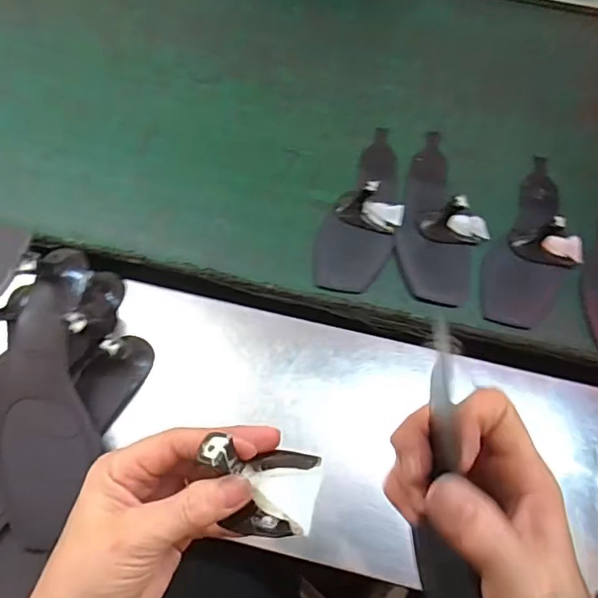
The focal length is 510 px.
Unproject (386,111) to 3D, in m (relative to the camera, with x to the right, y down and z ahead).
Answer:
(0.112, -0.240, 0.659)

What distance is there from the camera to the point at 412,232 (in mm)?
553

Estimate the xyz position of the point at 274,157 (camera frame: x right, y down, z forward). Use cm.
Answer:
(-2.9, -16.5, 60.2)

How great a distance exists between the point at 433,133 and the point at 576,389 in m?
0.350

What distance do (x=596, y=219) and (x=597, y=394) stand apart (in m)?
0.212

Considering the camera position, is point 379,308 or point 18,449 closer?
point 18,449

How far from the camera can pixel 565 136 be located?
0.636 meters

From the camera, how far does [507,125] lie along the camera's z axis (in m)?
0.644

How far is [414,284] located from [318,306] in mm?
101

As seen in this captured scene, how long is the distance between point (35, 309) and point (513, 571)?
37.0 centimetres

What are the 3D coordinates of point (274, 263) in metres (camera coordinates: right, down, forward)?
(-0.026, -0.037, 0.541)

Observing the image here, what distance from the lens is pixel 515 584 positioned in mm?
205

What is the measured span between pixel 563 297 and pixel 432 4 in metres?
0.488

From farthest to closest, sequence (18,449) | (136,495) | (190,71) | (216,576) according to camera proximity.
(190,71) → (216,576) → (18,449) → (136,495)

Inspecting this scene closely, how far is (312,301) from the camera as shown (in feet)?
1.697

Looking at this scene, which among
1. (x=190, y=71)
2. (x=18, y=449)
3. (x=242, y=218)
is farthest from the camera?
(x=190, y=71)

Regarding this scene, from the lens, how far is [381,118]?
652 millimetres

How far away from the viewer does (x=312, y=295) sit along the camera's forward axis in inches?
20.54

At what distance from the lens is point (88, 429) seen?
0.403 metres

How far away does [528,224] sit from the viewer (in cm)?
56.1

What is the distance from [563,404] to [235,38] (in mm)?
607

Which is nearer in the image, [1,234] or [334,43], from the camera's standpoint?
[1,234]

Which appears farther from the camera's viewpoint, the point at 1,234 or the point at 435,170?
the point at 435,170
